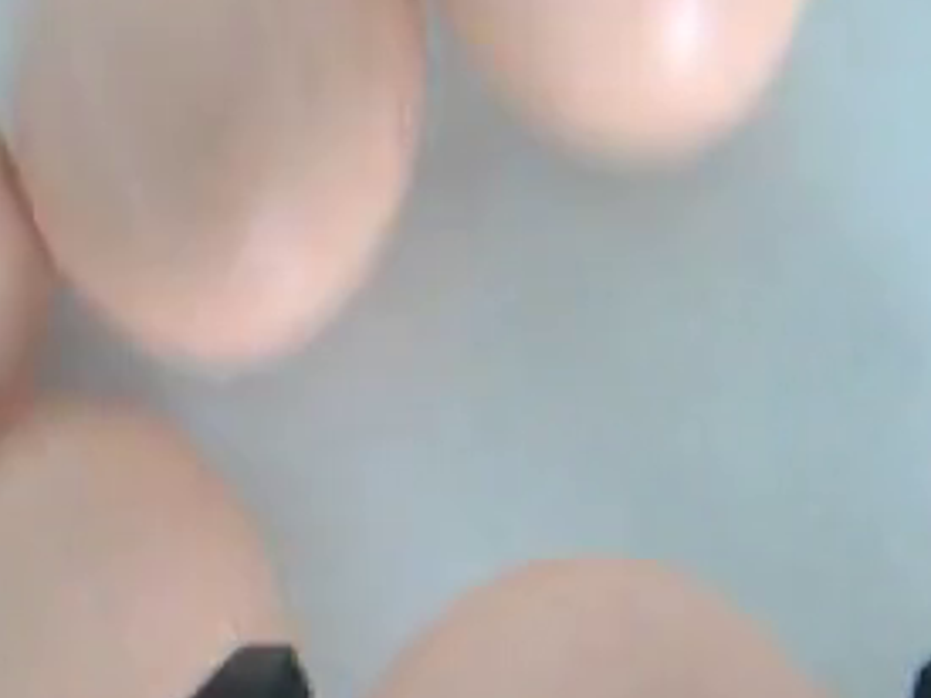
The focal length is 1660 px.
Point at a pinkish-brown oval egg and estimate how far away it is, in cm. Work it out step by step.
Position in the image: (218, 83)
Edge pixels: (18, 62), (421, 62)
Size in pixels = 421 - 18 = 403 px
Physical size ~ 4.0 cm
Depth = focal length * physical size / size in pixels = 1660 * 4.0 / 403 = 16.5 cm
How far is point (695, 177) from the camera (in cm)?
20.4
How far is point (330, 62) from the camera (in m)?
0.164
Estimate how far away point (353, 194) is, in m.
0.166
